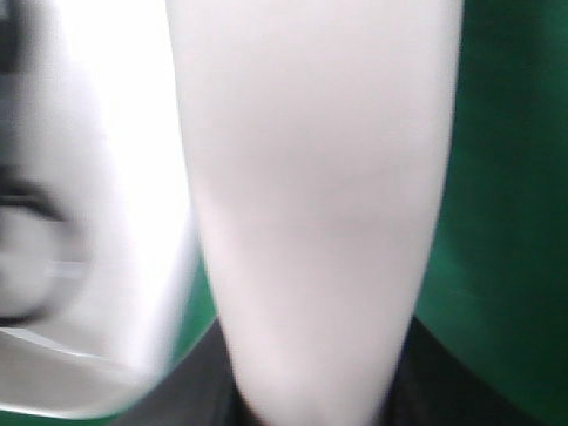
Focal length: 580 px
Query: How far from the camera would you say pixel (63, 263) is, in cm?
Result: 26.2 cm
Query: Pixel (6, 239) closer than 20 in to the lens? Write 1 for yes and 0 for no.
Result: 1
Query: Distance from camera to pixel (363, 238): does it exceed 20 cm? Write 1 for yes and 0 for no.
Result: 0
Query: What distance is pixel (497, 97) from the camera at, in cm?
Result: 21.0 cm
